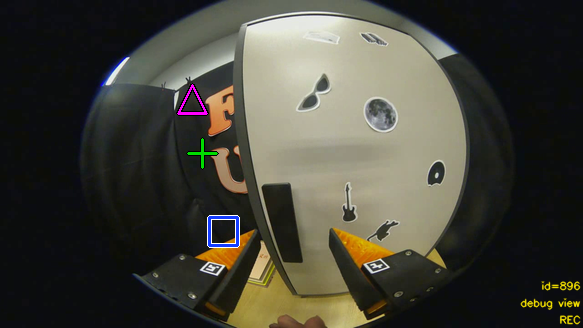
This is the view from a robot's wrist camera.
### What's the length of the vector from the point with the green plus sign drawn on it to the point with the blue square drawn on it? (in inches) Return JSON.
{"value_in": 21.0}

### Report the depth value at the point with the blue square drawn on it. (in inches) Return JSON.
{"value_in": 29.7}

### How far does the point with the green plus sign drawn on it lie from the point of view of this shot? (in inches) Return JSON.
{"value_in": 27.5}

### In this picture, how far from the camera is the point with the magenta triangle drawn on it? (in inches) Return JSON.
{"value_in": 26.1}

